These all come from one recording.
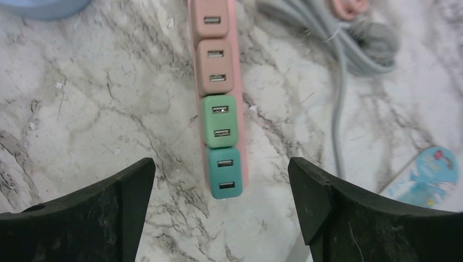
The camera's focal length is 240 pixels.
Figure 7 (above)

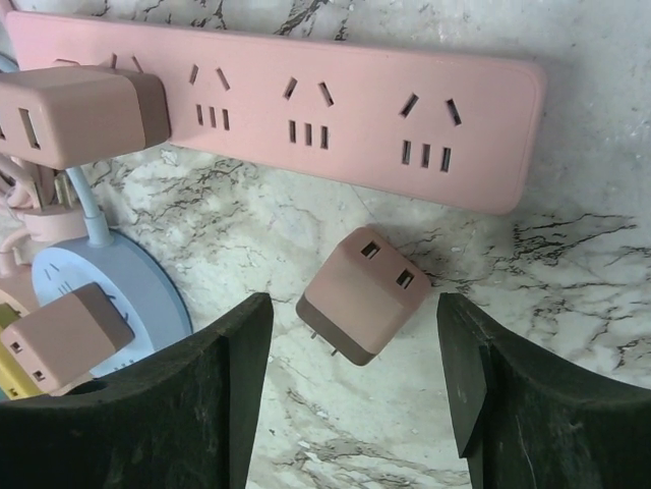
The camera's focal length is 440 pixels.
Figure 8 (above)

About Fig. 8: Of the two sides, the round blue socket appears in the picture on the left.
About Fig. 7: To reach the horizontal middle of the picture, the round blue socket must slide right.
